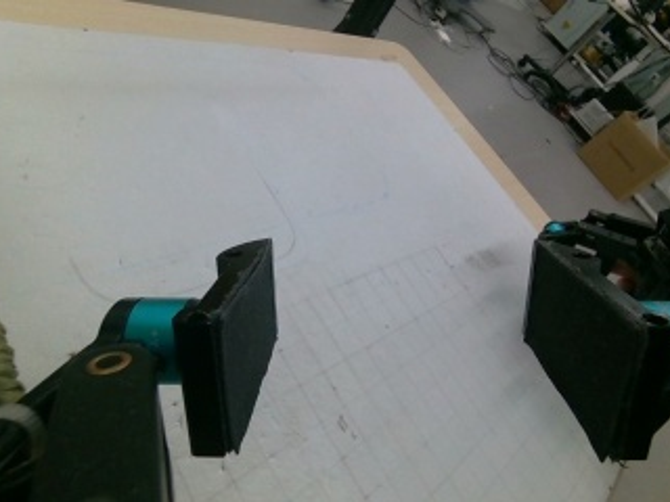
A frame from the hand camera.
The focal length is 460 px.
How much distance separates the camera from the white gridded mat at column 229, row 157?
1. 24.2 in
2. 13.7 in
2

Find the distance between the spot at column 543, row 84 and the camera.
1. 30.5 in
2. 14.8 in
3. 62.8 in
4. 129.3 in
4

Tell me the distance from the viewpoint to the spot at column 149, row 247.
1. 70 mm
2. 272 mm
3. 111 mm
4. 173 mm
2

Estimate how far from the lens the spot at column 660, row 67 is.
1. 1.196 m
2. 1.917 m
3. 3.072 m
3

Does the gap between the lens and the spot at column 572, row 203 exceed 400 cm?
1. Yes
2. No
2

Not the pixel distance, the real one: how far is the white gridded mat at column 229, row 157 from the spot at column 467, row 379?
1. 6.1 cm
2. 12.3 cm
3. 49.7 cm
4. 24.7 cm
4

